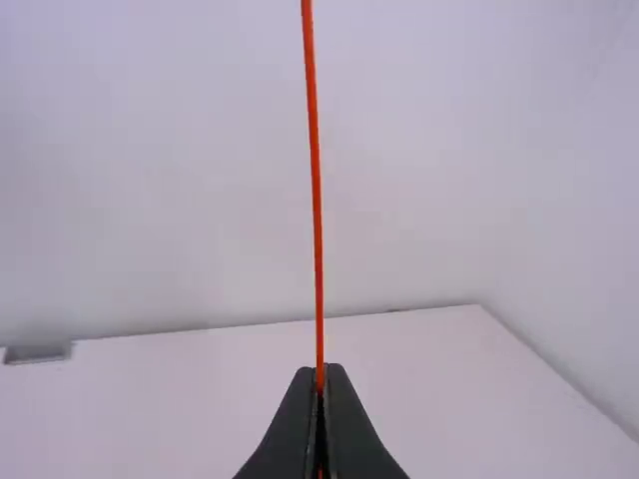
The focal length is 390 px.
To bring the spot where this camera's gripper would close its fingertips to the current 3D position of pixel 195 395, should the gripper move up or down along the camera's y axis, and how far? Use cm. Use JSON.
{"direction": "down", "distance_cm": 14.8}

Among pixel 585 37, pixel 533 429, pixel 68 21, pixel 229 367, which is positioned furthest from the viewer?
pixel 585 37

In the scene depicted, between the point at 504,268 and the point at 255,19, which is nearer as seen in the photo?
the point at 255,19

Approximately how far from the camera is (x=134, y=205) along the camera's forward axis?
18.16 inches

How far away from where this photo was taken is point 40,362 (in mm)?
452

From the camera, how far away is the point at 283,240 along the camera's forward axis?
58.6 centimetres

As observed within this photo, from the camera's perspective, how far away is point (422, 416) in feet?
1.77

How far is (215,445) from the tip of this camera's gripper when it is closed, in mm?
392

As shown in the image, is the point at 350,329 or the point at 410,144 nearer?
the point at 410,144

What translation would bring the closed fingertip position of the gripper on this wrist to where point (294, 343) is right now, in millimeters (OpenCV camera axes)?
(-42, 118, 504)

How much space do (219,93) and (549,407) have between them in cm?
68.1

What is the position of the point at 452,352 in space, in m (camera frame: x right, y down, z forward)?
(0.234, 0.193, 0.692)

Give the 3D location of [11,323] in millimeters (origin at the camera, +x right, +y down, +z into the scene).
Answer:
(-370, 95, 463)

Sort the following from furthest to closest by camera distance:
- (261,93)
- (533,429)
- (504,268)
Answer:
(504,268) → (533,429) → (261,93)

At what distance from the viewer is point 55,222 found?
43.1 centimetres

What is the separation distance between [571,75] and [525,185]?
0.681 feet

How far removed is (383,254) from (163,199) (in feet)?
1.27

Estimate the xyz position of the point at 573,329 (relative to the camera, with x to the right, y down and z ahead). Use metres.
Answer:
(0.466, 0.158, 0.715)

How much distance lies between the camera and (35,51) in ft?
1.17

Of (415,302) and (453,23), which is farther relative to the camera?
(415,302)

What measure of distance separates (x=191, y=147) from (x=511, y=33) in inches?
19.81

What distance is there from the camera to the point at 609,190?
66.5cm

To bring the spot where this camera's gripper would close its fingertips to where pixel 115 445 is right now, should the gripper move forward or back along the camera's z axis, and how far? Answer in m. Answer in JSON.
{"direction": "forward", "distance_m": 0.297}

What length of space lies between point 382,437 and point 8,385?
43.0 cm

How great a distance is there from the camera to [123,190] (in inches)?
17.61

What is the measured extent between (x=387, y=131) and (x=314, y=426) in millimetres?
554

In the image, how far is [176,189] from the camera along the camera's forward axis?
1.557 feet
